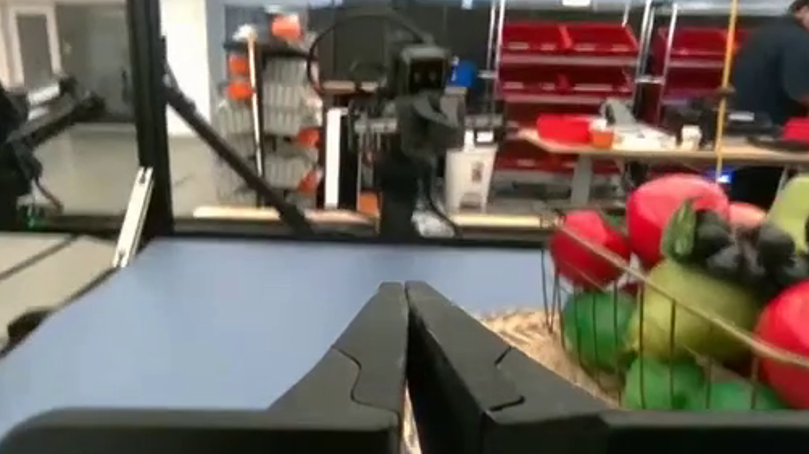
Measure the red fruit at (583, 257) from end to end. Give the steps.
Physical span ≈ 5.7 cm
Endpoints: (569, 279), (609, 222)
Span in pixels = √((609 − 569)² + (279 − 222)²) = 70 px
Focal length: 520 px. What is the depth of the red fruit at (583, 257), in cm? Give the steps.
Distance = focal length × physical span / span in pixels = 520 × 5.7 / 70 = 42.3 cm
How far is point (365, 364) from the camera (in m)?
0.068
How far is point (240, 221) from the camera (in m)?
0.806
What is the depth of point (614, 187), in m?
3.835
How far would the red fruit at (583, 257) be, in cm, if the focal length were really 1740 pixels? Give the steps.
Distance = focal length × physical span / span in pixels = 1740 × 5.7 / 70 = 141.7 cm
